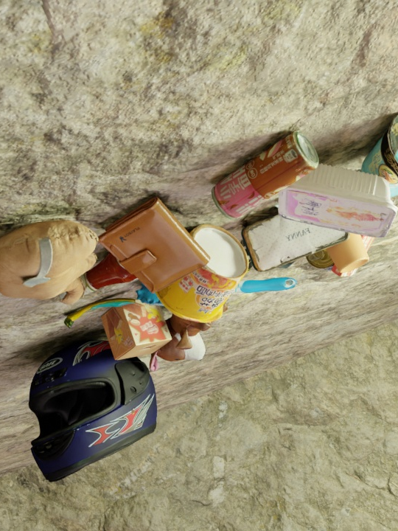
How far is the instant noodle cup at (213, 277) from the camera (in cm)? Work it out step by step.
Opposite edges: (227, 231), (178, 317)
Physical span ≈ 16.1 cm
Span in pixels = sqrt((227 - 178)^2 + (317 - 231)^2) = 99 px
Focal length ≈ 680 px
Depth = focal length * physical span / span in pixels = 680 * 16.1 / 99 = 110.6 cm
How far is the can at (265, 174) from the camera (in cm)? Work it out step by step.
Opposite edges: (218, 207), (312, 144)
Physical span ≈ 15.4 cm
Span in pixels = sqrt((312 - 218)^2 + (207 - 144)^2) = 113 px
Depth = focal length * physical span / span in pixels = 680 * 15.4 / 113 = 92.7 cm
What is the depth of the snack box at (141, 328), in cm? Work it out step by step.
Opposite edges: (107, 338), (164, 320)
Physical span ≈ 11.9 cm
Span in pixels = sqrt((164 - 107)^2 + (338 - 320)^2) = 60 px
Depth = focal length * physical span / span in pixels = 680 * 11.9 / 60 = 134.9 cm
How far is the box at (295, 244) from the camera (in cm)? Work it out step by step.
Opposite edges: (255, 268), (347, 232)
Physical span ≈ 16.8 cm
Span in pixels = sqrt((347 - 255)^2 + (268 - 232)^2) = 99 px
Depth = focal length * physical span / span in pixels = 680 * 16.8 / 99 = 115.4 cm
